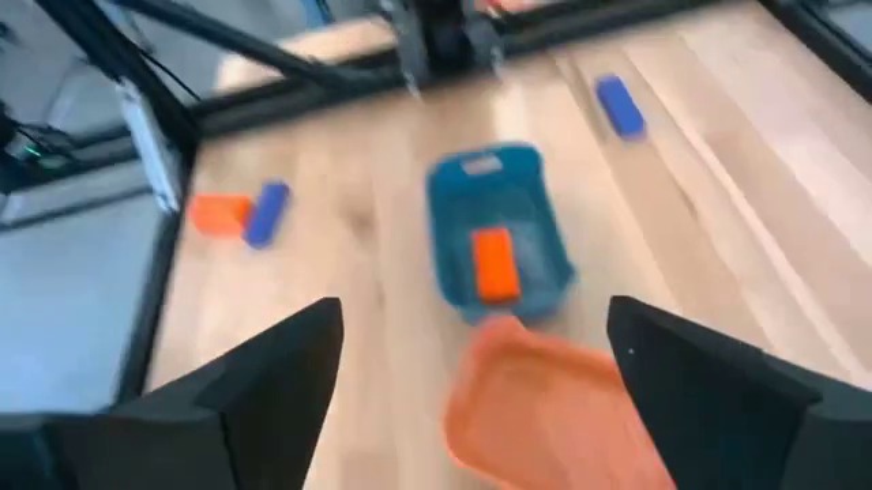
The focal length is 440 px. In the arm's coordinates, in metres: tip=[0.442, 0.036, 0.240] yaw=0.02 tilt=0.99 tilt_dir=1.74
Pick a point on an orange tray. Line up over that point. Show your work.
Orange tray: pixel (547, 433)
Where the gripper would land: (526, 463)
Offset right in the picture ≈ 0.016 m
Offset up in the picture ≈ 0.020 m
Picture right, in the arm's axes = (cos(yaw), sin(yaw)) = (cos(0.02), sin(0.02)) = (1.000, 0.020)
Picture up, in the arm's axes = (-sin(yaw), cos(yaw)) = (-0.020, 1.000)
Move = offset right · picture right + offset up · picture up = 0.016 · (1.000, 0.020) + 0.020 · (-0.020, 1.000) = (0.016, 0.020) m
Goal = tip + move = (0.442, 0.036) + (0.016, 0.020) = (0.458, 0.056) m
Distance to move = √(0.016² + 0.020²) = 0.026 m
Lined up already (within 0.02 m)? 0.026 ≥ 0.02, so no
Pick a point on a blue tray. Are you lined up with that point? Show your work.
Blue tray: pixel (485, 185)
Where the gripper would land: (526, 463)
Offset right in the picture ≈ -0.010 m
Offset up in the picture ≈ 0.235 m
Picture right, in the arm's axes = (cos(yaw), sin(yaw)) = (cos(0.02), sin(0.02)) = (1.000, 0.020)
Picture up, in the arm's axes = (-sin(yaw), cos(yaw)) = (-0.020, 1.000)
Move = offset right · picture right + offset up · picture up = -0.010 · (1.000, 0.020) + 0.235 · (-0.020, 1.000) = (-0.015, 0.235) m
Goal = tip + move = (0.442, 0.036) + (-0.015, 0.235) = (0.427, 0.271) m
Distance to move = √((-0.015)² + 0.235²) = 0.235 m
Lined up (within 0.02 m)? 0.235 ≥ 0.02, so no
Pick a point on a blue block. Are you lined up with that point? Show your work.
Blue block: pixel (619, 106)
Where the gripper would land: (526, 463)
Offset right in the picture ≈ 0.132 m
Offset up in the picture ≈ 0.321 m
Picture right, in the arm's axes = (cos(yaw), sin(yaw)) = (cos(0.02), sin(0.02)) = (1.000, 0.020)
Picture up, in the arm's axes = (-sin(yaw), cos(yaw)) = (-0.020, 1.000)
Move = offset right · picture right + offset up · picture up = 0.132 · (1.000, 0.020) + 0.321 · (-0.020, 1.000) = (0.126, 0.324) m
Goal = tip + move = (0.442, 0.036) + (0.126, 0.324) = (0.568, 0.360) m
Distance to move = √(0.126² + 0.324²) = 0.348 m
Lined up (within 0.02 m)? 0.348 ≥ 0.02, so no
